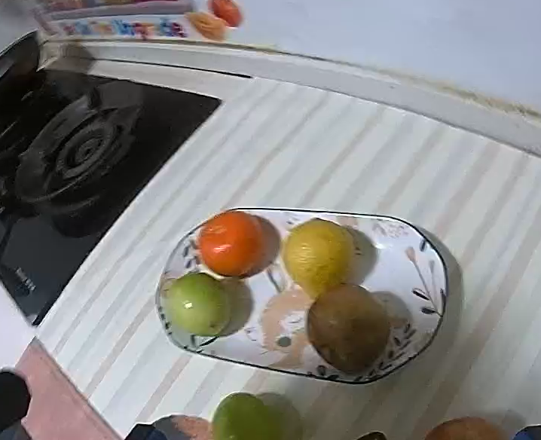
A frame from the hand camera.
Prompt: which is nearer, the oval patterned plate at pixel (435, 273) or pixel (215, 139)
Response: the oval patterned plate at pixel (435, 273)

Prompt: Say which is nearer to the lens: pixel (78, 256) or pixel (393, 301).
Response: pixel (393, 301)

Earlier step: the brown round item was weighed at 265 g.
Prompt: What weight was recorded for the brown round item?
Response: 265 g

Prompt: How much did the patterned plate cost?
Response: I can't tell the plate's price from a photo.

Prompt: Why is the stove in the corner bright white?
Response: It isn't white; the stove is black.

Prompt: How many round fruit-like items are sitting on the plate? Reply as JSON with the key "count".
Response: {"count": 4}

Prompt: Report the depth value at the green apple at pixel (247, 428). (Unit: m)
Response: ~0.324 metres

